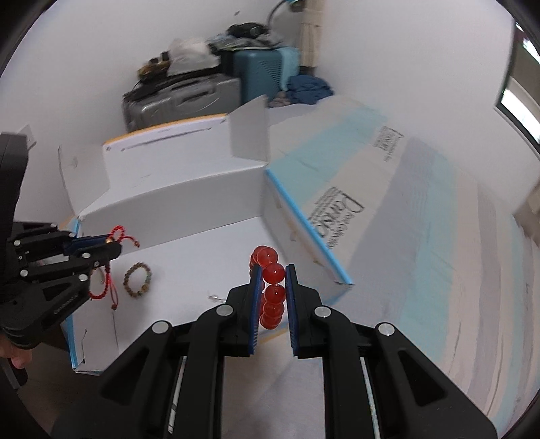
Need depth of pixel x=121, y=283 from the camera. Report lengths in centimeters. 28.0 centimeters.
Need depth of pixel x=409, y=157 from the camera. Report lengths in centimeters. 70.1 centimeters.
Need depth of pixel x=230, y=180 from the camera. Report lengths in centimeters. 32.9 centimeters.
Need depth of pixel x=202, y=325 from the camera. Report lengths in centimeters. 6.4 centimeters.
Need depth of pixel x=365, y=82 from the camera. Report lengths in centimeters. 83.1 centimeters.
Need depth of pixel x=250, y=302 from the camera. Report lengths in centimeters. 8.1 centimeters.
